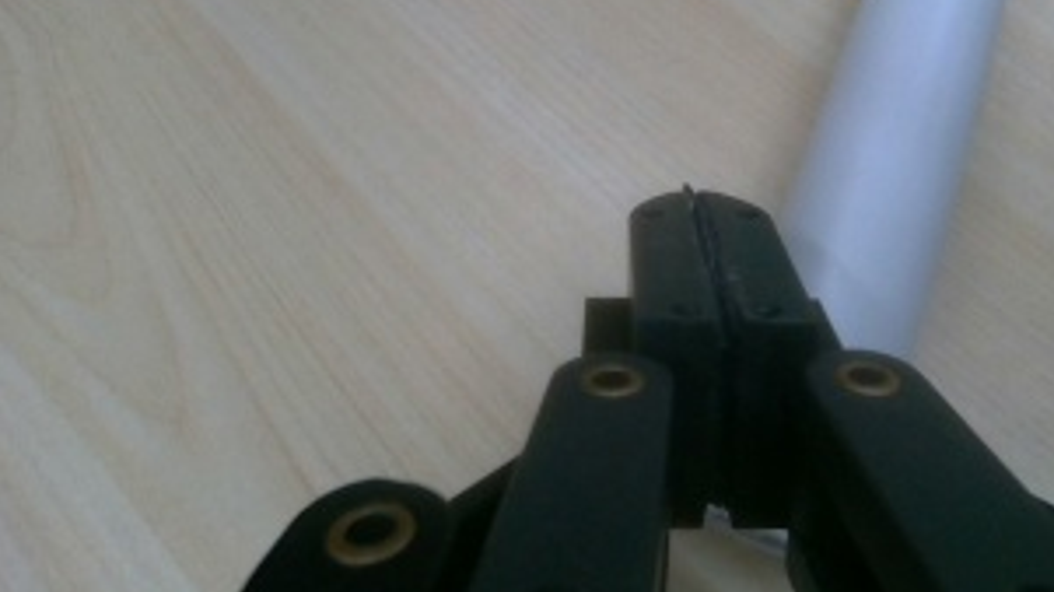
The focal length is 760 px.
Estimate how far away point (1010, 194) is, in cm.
13.9
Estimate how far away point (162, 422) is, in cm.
12.9
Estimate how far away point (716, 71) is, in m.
0.154
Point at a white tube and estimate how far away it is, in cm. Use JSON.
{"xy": [873, 197], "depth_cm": 11.1}
